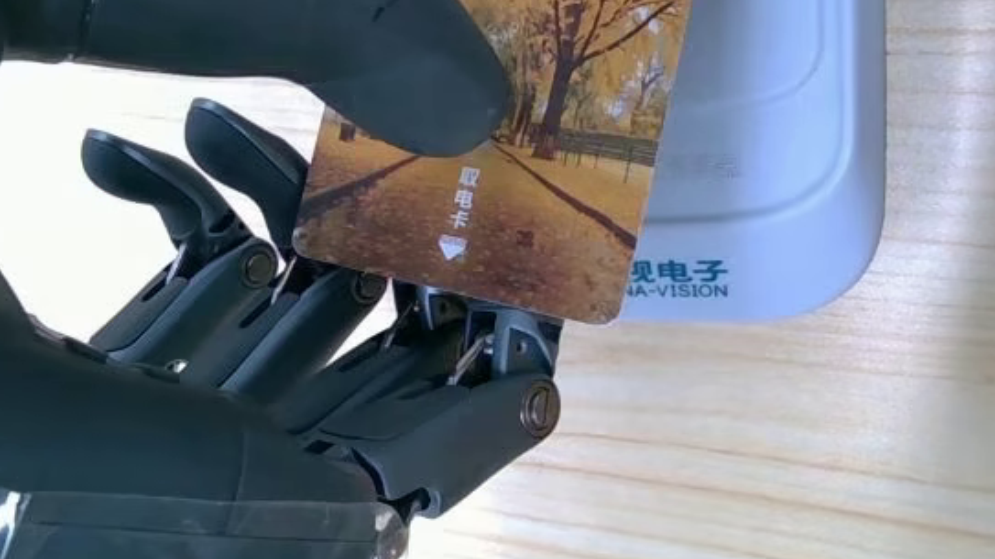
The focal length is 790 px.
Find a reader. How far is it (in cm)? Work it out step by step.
Pixel: (798, 63)
Edge pixels: (686, 43), (883, 75)
Span in pixels = √((883 − 686)² + (75 − 43)²) = 200 px
Real span ≈ 3.0 cm
Depth = focal length × real span ÷ span in pixels = 790 × 3.0 ÷ 200 = 11.8 cm
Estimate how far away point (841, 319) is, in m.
0.160
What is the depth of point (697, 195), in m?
0.135
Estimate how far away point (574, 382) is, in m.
0.183
